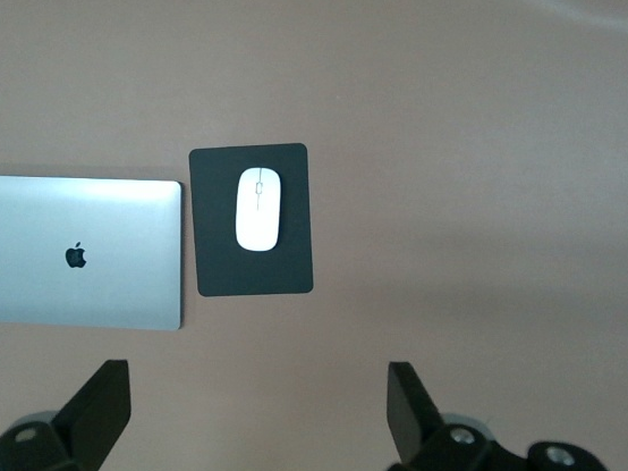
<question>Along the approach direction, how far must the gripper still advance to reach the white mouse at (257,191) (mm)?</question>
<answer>Close to 437 mm.</answer>
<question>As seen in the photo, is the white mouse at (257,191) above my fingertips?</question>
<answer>Yes.</answer>
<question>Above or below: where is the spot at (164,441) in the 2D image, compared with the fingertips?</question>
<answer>The spot at (164,441) appears below the fingertips in the 2D image.</answer>
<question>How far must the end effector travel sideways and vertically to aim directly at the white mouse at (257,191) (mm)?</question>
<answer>28 mm left and 61 mm up.</answer>
